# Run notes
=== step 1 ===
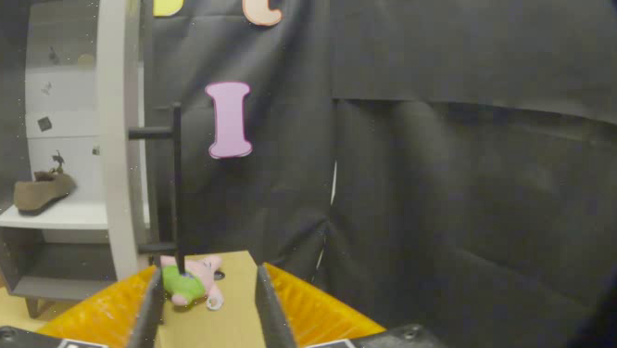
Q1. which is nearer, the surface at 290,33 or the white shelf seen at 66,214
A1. the white shelf seen at 66,214

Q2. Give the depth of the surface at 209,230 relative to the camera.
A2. 121.4 centimetres

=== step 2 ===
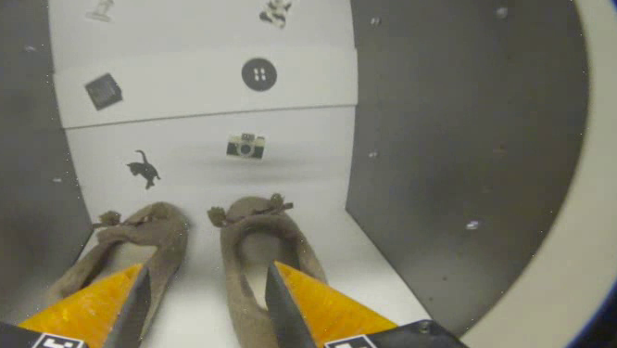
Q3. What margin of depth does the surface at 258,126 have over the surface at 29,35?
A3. 16.7 centimetres

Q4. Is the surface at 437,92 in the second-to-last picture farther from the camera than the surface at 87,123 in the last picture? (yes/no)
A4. yes

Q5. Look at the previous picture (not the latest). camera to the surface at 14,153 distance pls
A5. 46.1 centimetres

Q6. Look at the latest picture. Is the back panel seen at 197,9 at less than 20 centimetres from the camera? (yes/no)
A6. no

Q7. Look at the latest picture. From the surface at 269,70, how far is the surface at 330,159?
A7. 14.4 centimetres

